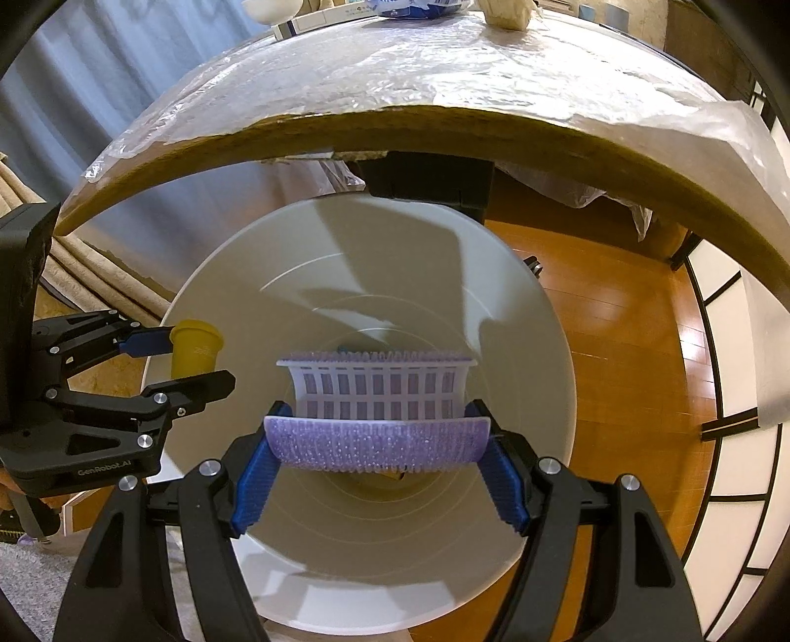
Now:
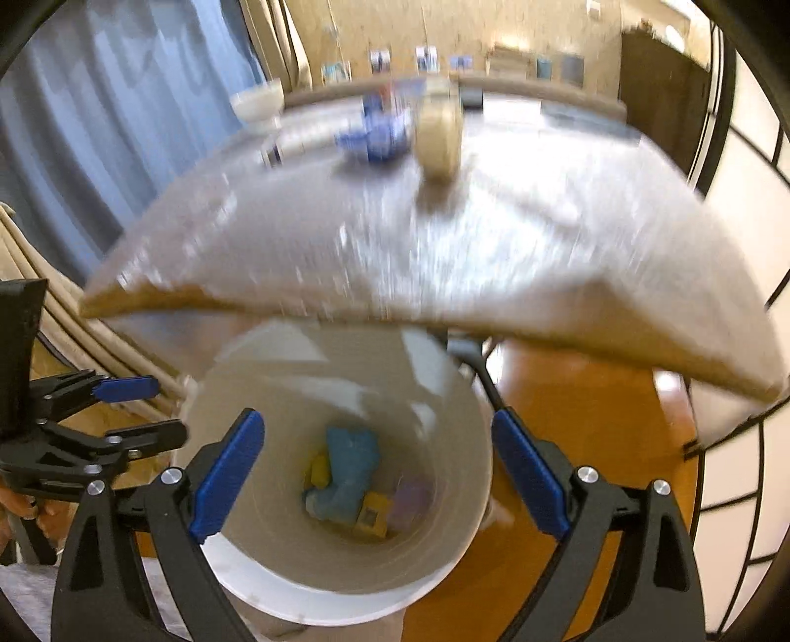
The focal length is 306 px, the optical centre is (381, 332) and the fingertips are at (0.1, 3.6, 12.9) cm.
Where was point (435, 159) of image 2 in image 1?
[505, 3]
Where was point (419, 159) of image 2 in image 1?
[481, 6]
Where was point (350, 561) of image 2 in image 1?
[360, 527]
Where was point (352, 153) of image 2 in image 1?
[389, 11]
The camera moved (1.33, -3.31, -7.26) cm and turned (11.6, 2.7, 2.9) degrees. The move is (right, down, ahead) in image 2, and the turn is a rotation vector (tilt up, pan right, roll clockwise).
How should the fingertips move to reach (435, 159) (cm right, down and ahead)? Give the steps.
Same point in image 1: (505, 3)
Lens distortion: too large to triangulate
Depth by eye ~ 17.4 cm
Right of the camera ~ 3.5 cm
Down from the camera ~ -11.2 cm
From the fingertips = (right, down, depth) - fingertips = (3.5, -11.2, 17.4) - (0.1, 3.6, 12.9) = (3.4, -14.8, 4.5) cm
If I closed now, would that point be between the fingertips? no
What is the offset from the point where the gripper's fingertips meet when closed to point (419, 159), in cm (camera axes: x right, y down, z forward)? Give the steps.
Same point in image 1: (481, 6)
Lens distortion: too large to triangulate
Depth by eye ~ 18.0 cm
Right of the camera ~ 2.5 cm
Down from the camera ~ -11.5 cm
From the fingertips = (right, down, depth) - fingertips = (2.5, -11.5, 18.0) - (0.1, 3.6, 12.9) = (2.4, -15.1, 5.1) cm
If I closed now, would that point be between the fingertips? no
